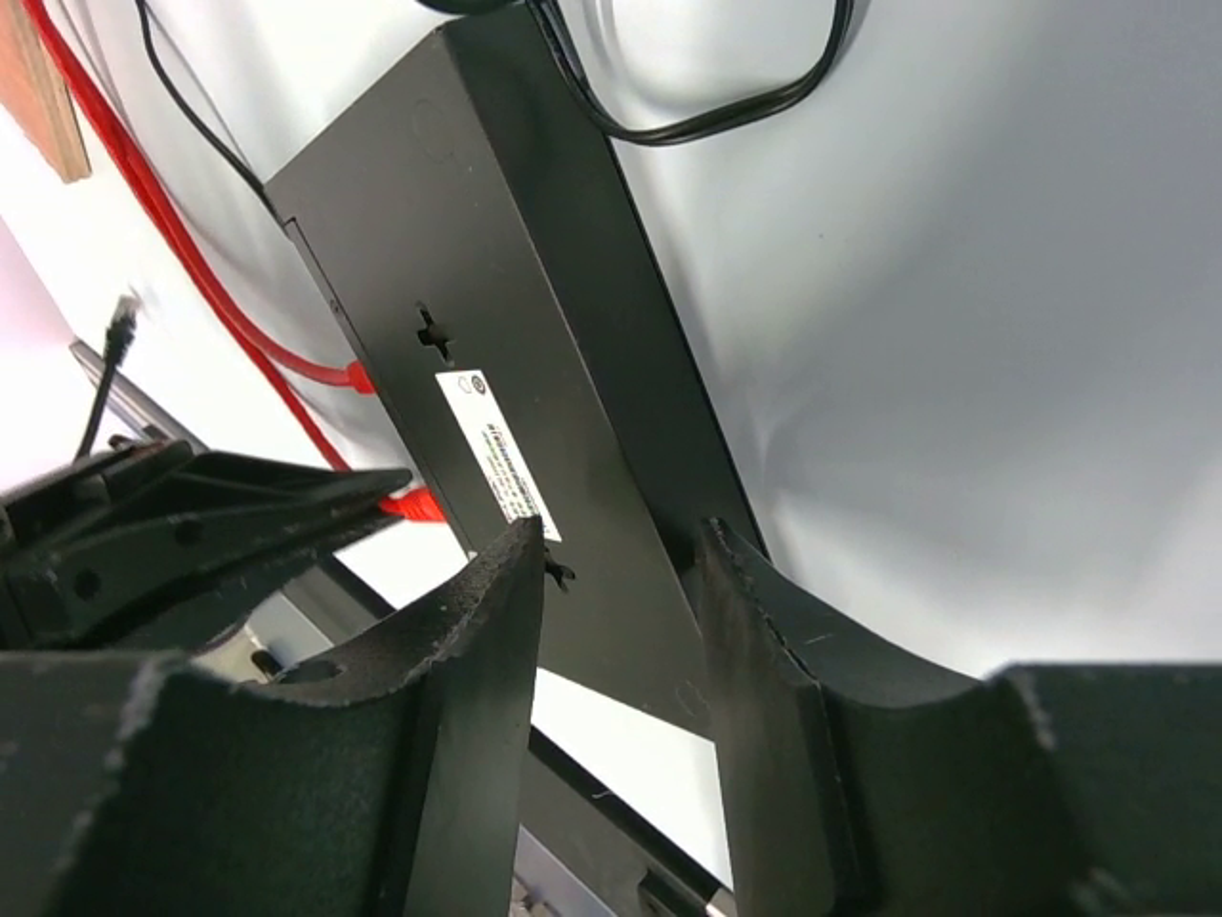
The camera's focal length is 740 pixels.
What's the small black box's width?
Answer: approx. 5.2 inches
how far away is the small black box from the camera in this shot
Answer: approx. 5.9 inches
